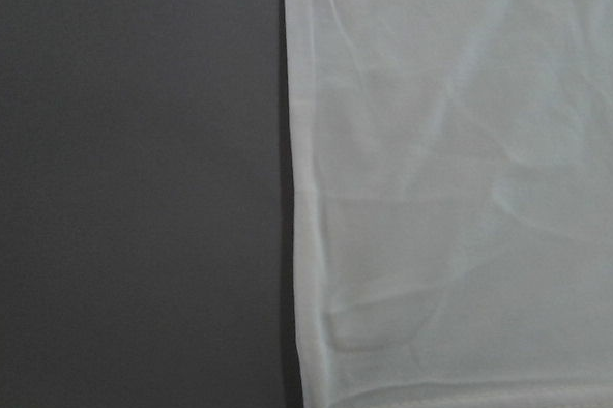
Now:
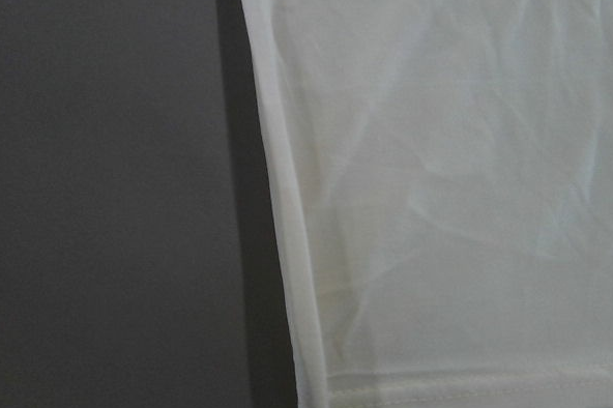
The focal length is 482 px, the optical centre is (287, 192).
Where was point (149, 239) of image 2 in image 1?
[213, 234]
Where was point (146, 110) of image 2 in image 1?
[209, 96]
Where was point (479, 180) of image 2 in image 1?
[568, 172]
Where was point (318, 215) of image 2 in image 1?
[393, 210]
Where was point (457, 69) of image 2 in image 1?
[541, 51]
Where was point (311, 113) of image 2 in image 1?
[384, 99]
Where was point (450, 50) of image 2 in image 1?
[534, 30]
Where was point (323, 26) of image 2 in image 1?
[396, 5]
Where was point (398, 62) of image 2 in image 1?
[477, 43]
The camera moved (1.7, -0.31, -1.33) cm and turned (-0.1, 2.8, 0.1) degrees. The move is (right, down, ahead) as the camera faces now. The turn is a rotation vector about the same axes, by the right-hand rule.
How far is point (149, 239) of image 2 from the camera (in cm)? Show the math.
Same point in image 1: (213, 234)
Lens distortion: small
Corrected for the turn = (213, 234) rotated by (0.1, -2.8, -0.1) degrees = (189, 234)
Shift in x = 189 - 149 = 40 px
Pixels from centre = 189 - 287 = -98 px
Depth = (focal length · move right - pixels from centre · move ahead) / shift = (482 · 1.7 - (-98) · (-1.33)) / 40 = (819.4 - 130.34) / 40 = 689.06 / 40 = 17.2 cm
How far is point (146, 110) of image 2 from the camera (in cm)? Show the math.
Same point in image 1: (209, 96)
Lens distortion: small
Corrected for the turn = (209, 96) rotated by (0.1, -2.8, -0.1) degrees = (184, 94)
Shift in x = 184 - 146 = 38 px
Pixels from centre = 184 - 287 = -103 px
Depth = (focal length · move right - pixels from centre · move ahead) / shift = (482 · 1.7 - (-103) · (-1.33)) / 38 = (819.4 - 136.99) / 38 = 682.41 / 38 = 18.0 cm
